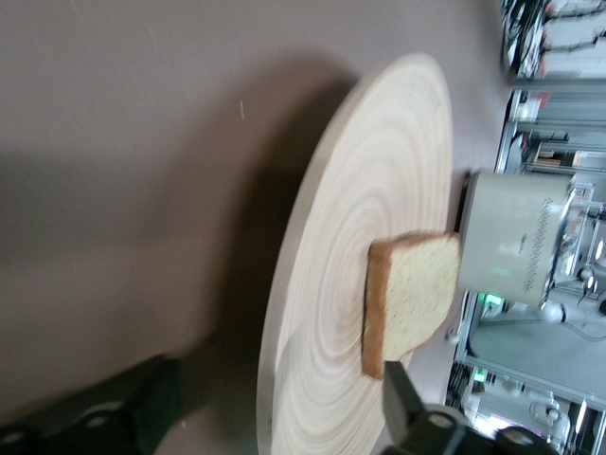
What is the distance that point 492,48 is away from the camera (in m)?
0.705

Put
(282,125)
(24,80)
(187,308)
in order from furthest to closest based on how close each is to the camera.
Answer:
(282,125) → (187,308) → (24,80)

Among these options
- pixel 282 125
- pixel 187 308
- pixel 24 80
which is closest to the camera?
pixel 24 80

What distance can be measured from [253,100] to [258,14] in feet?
0.116

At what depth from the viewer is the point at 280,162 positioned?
7.50 inches

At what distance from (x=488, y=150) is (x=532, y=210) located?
353mm

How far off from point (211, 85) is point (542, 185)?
665 mm

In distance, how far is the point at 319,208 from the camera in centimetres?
16.7

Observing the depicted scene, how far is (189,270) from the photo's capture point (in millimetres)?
152

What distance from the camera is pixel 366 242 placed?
0.860ft

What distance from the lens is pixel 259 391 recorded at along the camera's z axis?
0.149m

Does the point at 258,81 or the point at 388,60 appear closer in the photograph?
the point at 258,81

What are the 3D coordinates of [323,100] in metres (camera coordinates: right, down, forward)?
(0.010, -0.077, 0.213)

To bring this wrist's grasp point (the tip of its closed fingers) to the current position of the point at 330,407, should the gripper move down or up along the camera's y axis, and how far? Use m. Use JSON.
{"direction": "down", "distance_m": 0.060}

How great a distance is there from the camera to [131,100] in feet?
0.381

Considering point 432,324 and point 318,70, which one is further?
point 432,324

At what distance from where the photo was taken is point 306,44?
0.190 metres

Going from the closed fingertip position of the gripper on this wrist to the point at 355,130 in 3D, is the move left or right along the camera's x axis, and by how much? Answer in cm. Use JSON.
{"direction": "right", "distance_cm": 3.7}

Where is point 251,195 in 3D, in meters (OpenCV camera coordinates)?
(-0.026, -0.017, 0.176)

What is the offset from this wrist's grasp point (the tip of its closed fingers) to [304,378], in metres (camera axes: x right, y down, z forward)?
(0.009, 0.023, 0.049)

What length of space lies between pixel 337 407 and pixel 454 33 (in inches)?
17.03

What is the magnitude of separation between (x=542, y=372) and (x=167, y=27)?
93.92 inches

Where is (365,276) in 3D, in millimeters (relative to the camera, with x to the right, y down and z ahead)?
(45, 33, 275)

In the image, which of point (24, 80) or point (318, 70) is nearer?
point (24, 80)

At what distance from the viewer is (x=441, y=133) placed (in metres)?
0.310

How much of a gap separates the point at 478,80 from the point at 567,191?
0.240 metres

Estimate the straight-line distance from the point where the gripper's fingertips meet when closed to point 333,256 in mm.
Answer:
78
